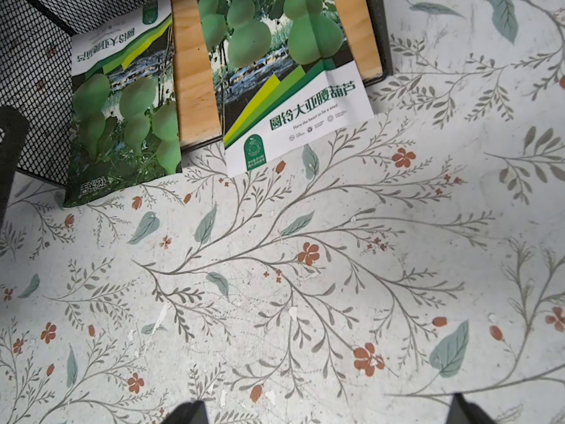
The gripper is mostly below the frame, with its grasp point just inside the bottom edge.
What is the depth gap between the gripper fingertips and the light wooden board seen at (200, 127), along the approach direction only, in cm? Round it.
22 cm
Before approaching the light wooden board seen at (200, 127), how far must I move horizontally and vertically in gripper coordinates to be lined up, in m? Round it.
left 0.11 m, up 0.03 m
